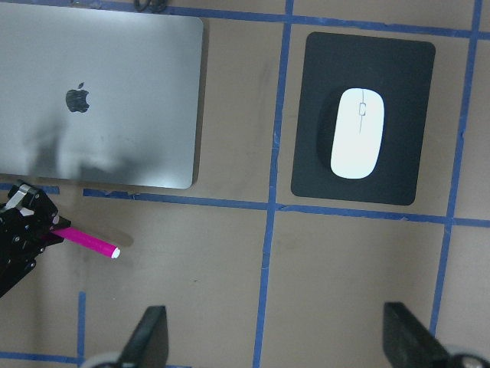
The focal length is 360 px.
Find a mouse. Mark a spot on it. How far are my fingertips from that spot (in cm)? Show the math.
Where the fingertips would meet: at (272, 312), depth ≈ 16.0 cm
Mouse: at (360, 123), depth ≈ 43.7 cm
Ahead = object depth − fingertip depth = 43.7 − 16.0 = 27.7 cm
Right of the fingertips ≈ 12.8 cm
Down from the fingertips ≈ -13.2 cm
Total distance = √(ahead² + right² + down²) = √(27.7² + 12.8² + (-13.2)²) = 33.2 cm
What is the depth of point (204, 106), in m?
0.458
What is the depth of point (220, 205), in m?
0.473
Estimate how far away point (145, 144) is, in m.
0.458
